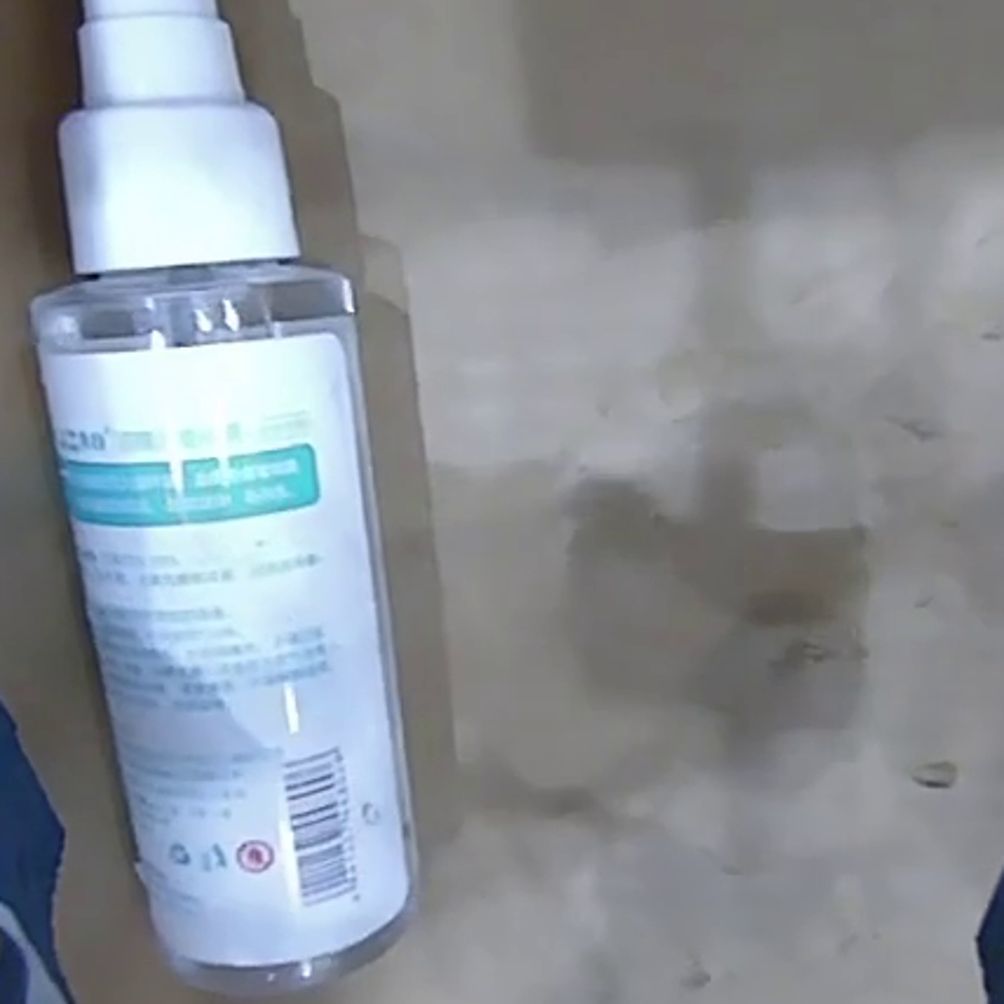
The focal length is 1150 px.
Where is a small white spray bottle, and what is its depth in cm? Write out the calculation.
Location: (198, 364)
Edge pixels: (59, 459), (361, 405)
Apparent size = sqrt((361 - 59)**2 + (459 - 405)**2) = 307 px
Actual size ~ 3.9 cm
Distance = focal length * actual size / apparent size = 1150 * 3.9 / 307 = 14.6 cm
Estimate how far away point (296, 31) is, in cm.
16.2
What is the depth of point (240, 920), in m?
0.159
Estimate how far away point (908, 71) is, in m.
0.153
